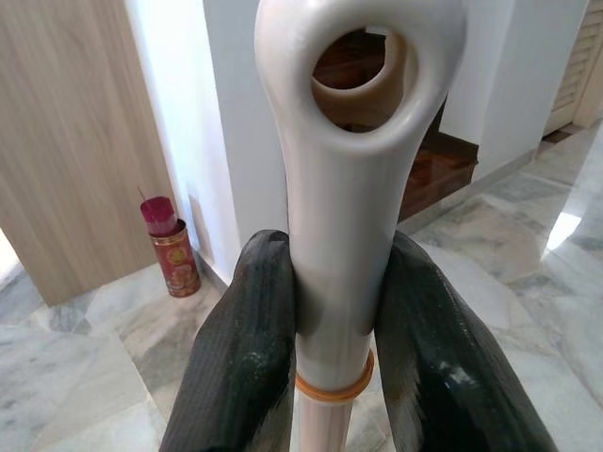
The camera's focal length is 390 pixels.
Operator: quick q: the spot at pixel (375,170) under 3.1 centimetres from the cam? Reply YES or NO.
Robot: NO
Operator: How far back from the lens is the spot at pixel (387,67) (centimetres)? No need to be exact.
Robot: Looks like 7 centimetres.
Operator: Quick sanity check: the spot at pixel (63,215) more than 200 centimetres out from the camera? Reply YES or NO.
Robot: NO
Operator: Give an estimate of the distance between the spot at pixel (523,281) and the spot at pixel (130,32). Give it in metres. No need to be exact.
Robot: approx 1.31 metres
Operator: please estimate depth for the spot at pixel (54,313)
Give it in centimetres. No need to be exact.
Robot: Estimated at 114 centimetres.
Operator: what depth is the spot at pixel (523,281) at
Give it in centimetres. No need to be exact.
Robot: The spot at pixel (523,281) sits about 119 centimetres away.
